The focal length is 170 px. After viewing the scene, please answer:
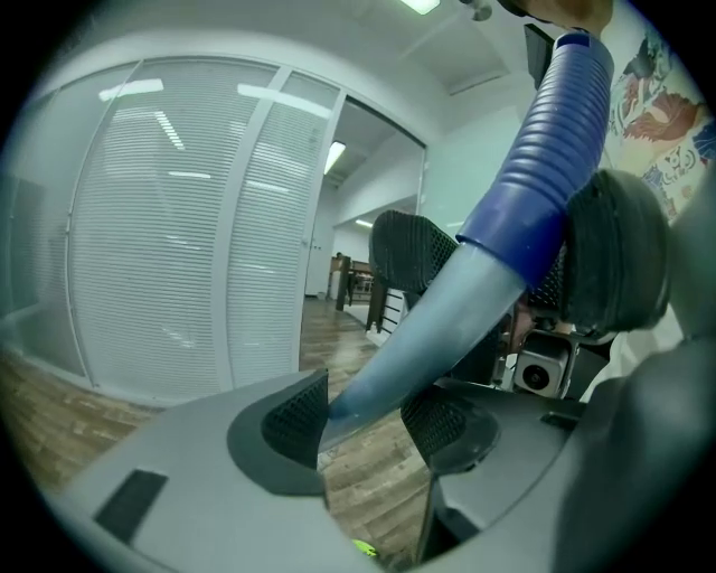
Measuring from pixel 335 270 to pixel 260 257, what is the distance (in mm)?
4245

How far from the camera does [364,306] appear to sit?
4.560 meters

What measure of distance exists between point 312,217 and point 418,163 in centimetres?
192.3

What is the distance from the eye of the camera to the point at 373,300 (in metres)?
2.791

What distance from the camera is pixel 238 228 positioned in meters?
0.774

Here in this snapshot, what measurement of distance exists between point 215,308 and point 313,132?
1231 mm

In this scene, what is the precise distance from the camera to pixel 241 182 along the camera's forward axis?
2.369ft

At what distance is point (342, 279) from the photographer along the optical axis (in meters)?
4.201

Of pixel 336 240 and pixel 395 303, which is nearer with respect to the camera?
pixel 395 303

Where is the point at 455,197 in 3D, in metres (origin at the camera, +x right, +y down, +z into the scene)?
(0.703, -0.675, 1.105)

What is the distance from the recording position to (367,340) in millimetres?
2594

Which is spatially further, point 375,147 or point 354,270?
point 354,270

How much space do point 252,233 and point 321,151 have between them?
67.6cm

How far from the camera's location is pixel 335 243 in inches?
190.87

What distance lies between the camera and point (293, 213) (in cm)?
91.1

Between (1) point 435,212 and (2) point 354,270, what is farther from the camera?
(2) point 354,270

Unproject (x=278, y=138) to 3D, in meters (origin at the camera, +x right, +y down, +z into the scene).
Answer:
(-0.508, -0.888, 0.757)
